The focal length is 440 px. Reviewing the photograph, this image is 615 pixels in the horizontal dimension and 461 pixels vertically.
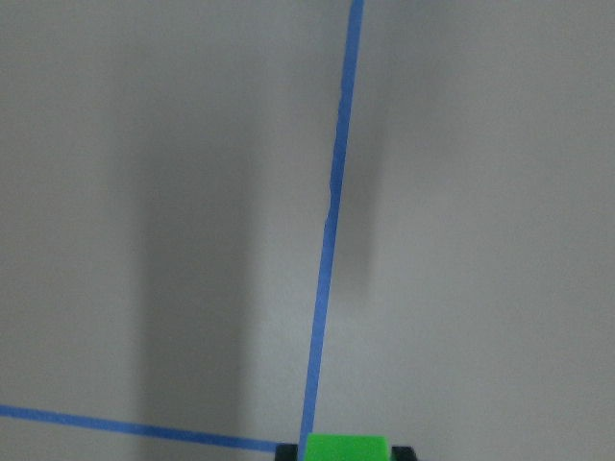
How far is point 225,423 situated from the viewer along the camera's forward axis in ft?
1.220

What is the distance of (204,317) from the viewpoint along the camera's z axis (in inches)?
14.24

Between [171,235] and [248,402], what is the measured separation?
15.2cm

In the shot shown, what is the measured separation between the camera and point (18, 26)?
0.338 metres

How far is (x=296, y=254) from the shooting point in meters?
0.353

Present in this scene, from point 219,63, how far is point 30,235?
20.6cm

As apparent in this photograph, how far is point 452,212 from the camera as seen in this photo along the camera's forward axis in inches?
13.56

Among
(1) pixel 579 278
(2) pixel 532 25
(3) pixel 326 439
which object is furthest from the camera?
(1) pixel 579 278

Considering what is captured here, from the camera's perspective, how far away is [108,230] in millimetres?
355

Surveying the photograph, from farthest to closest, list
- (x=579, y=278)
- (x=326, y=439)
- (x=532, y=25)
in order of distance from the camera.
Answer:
(x=579, y=278) > (x=532, y=25) > (x=326, y=439)

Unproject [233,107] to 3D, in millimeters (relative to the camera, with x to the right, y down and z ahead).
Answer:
(-58, -93, 340)

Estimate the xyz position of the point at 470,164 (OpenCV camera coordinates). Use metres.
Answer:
(0.123, -0.049, 0.339)

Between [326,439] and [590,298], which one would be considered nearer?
[326,439]

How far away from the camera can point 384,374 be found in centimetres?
36.2

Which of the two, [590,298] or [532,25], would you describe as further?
[590,298]

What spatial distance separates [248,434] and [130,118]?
27.3 centimetres

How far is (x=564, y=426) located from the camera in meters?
0.363

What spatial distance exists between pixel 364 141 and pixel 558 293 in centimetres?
19.4

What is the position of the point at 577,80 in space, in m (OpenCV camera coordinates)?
(0.199, -0.111, 0.329)

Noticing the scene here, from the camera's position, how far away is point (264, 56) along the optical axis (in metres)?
0.334

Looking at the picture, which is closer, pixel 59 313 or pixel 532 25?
pixel 532 25

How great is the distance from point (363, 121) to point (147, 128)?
0.547 feet

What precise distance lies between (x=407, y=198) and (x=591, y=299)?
0.166 meters
